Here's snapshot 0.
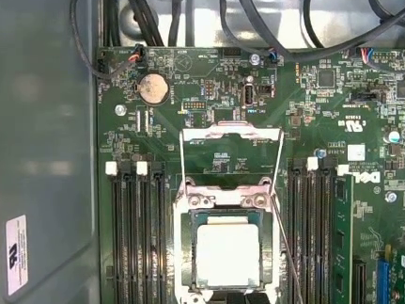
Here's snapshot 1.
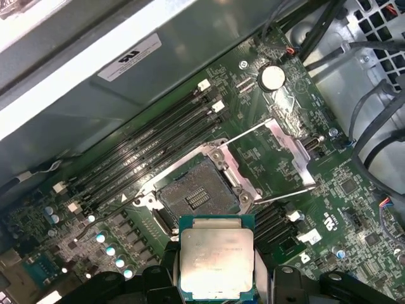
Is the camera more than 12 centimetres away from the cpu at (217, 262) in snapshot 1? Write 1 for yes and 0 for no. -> 1
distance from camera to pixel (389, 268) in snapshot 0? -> 25.4 centimetres.
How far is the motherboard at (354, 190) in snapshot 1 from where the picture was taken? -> 23.4 centimetres.
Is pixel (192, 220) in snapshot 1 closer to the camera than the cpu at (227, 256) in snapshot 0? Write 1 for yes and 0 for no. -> 1
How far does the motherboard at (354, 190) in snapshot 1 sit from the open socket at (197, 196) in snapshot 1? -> 14.8 centimetres.
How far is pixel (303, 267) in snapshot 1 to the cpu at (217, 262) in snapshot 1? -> 13.8 centimetres.
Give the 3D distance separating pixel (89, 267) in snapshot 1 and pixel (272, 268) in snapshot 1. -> 19.2 centimetres.
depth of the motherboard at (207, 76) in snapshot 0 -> 26.8 centimetres.
